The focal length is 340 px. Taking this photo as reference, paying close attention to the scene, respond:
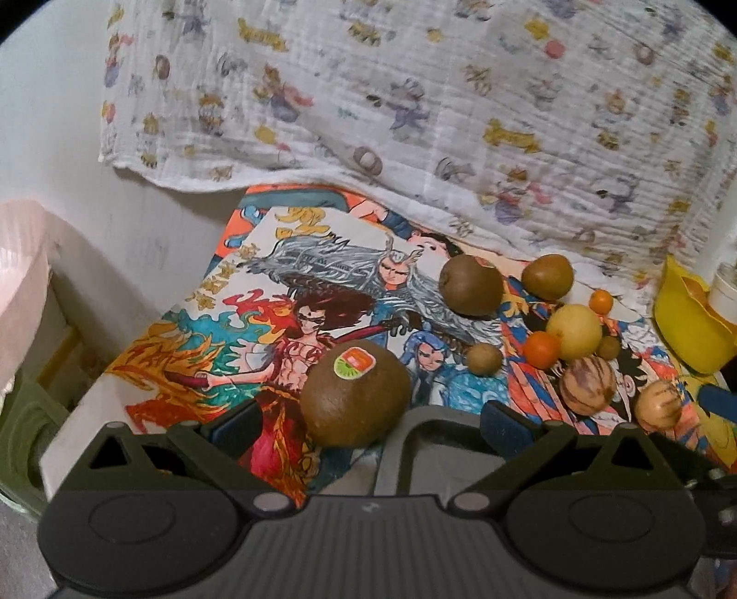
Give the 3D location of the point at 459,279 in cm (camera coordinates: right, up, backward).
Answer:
(7.5, 3.5, -28.5)

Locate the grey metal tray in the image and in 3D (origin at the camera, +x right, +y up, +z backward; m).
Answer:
(438, 454), at (0.041, -0.083, -0.197)

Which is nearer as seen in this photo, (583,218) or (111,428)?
(111,428)

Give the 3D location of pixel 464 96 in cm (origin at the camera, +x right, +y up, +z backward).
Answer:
(10.1, 24.2, -30.4)

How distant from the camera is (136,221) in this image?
46.4 centimetres

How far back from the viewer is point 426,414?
205 millimetres

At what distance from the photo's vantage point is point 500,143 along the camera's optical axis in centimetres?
33.5

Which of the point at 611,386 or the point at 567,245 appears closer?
the point at 611,386

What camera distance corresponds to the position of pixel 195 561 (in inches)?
1.49

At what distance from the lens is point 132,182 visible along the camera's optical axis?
0.414 metres

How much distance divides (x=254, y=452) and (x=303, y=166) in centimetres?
33.4

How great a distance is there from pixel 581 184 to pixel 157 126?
0.562 meters

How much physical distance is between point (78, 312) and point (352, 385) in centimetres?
88.4

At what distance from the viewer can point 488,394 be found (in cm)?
24.4

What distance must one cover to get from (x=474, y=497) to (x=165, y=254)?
60.6cm

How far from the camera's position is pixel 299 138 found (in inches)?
14.05

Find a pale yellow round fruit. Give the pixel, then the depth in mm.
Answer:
(574, 331), 268 mm

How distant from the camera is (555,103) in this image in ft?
0.958

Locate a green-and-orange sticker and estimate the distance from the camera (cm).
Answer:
(354, 364), 17.9 cm

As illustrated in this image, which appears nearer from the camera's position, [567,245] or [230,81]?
[230,81]

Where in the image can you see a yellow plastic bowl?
(687, 332)
